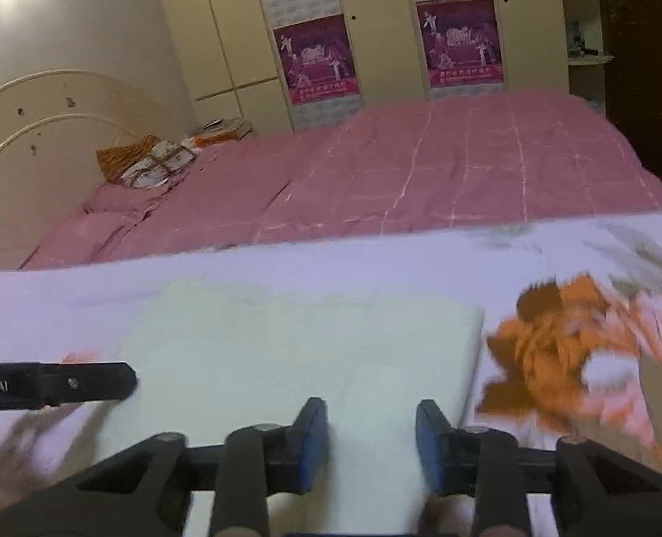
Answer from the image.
The distance from the camera to pixel (447,167) comes out to forty-three inches.
Of pixel (549,178) and pixel (536,18), the one nearer the lens is pixel (549,178).
From where the picture was taken, pixel (144,203) is about sixty-three inches away.
The depth of pixel (416,287) is eleven inches.
From the lens, pixel (81,318) is about fifteen inches away.
